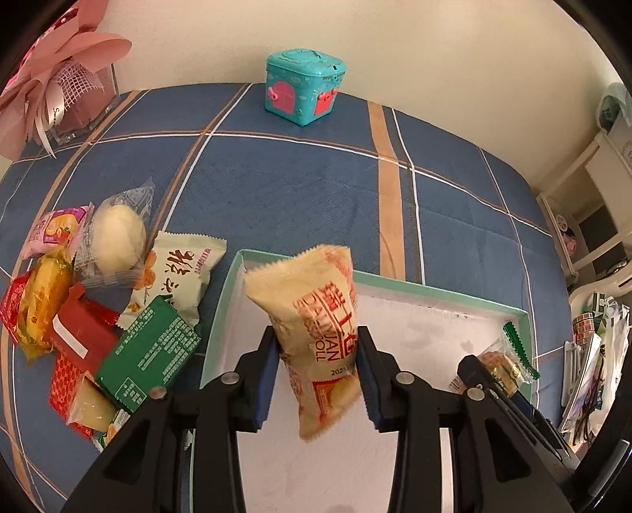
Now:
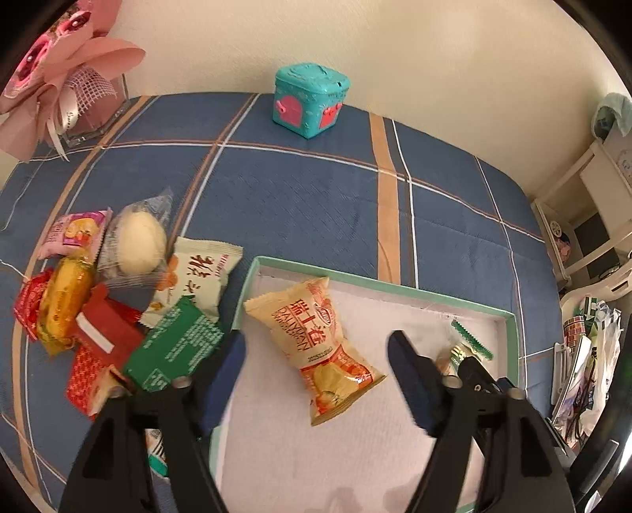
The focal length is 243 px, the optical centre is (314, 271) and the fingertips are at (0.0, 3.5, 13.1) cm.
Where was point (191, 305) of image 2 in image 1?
[167, 306]
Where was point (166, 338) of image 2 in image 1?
[138, 344]
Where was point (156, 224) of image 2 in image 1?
[134, 217]
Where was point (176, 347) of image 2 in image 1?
[149, 354]
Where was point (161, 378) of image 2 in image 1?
[133, 388]
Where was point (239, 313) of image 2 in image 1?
[219, 314]
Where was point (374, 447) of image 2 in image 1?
[374, 460]
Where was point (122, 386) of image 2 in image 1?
[99, 394]
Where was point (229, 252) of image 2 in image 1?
[211, 246]
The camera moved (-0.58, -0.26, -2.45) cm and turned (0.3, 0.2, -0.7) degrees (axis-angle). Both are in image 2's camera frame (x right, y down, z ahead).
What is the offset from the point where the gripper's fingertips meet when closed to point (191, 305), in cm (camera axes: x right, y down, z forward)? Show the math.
In image 1: (167, 306)
Lens distortion: too large to triangulate
Depth ~ 14.8 cm
Right of the camera ~ -8.3 cm
Down from the camera ~ 2.3 cm
Offset = (right, down, depth) - fingertips = (-8.3, 2.3, 14.8) - (0.0, 3.5, 13.1) = (-8.3, -1.2, 1.7) cm
Between the fingers? no
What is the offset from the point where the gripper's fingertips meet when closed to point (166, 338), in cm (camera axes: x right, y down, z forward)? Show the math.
In image 1: (138, 344)
Lens distortion: too large to triangulate
Depth ~ 13.2 cm
Right of the camera ~ -9.6 cm
Down from the camera ~ 4.4 cm
Offset = (right, down, depth) - fingertips = (-9.6, 4.4, 13.2) - (0.0, 3.5, 13.1) = (-9.6, 0.9, 0.1) cm
Between the fingers? no
